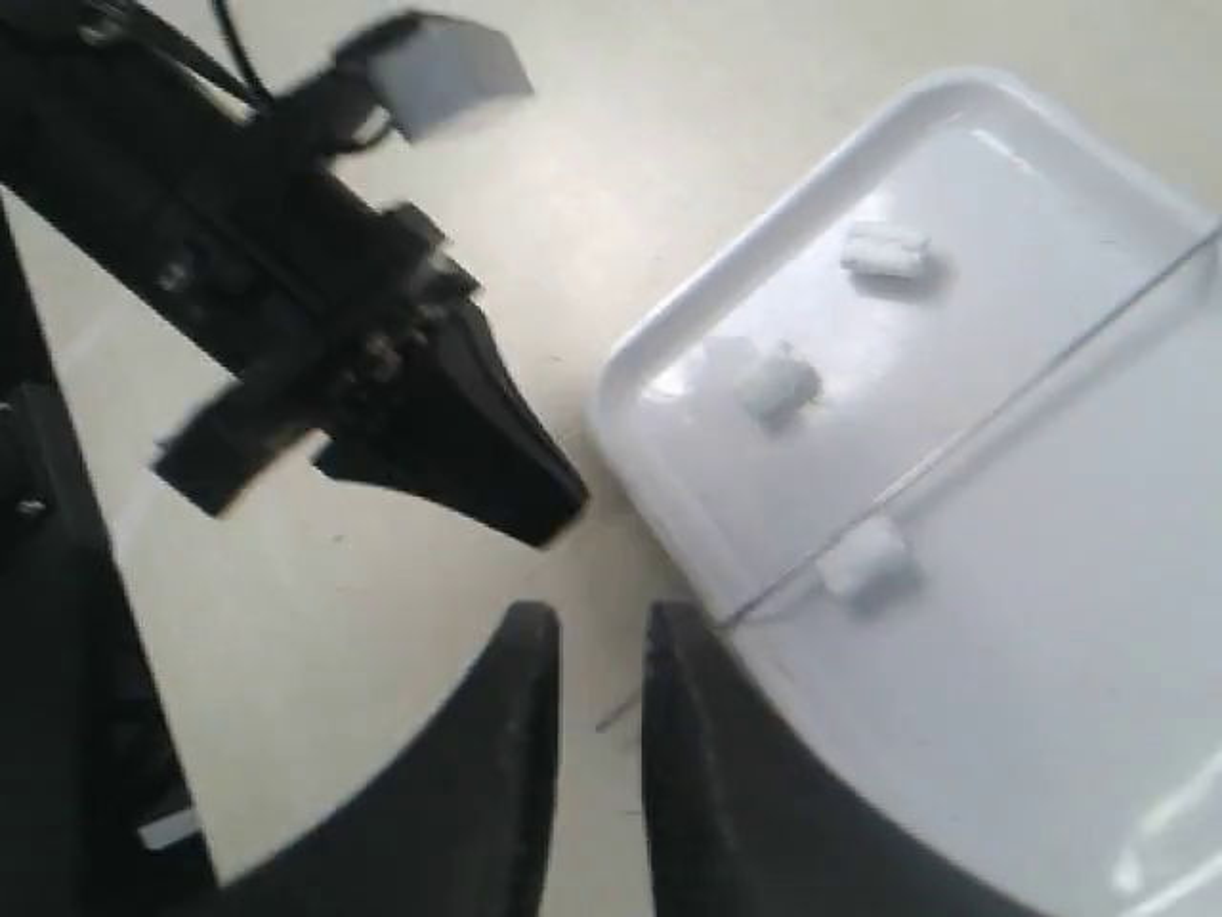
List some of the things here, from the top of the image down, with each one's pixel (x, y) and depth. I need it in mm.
1. small white block: [860, 255]; 331 mm
2. small white block: [873, 554]; 312 mm
3. white plastic tray: [1053, 673]; 281 mm

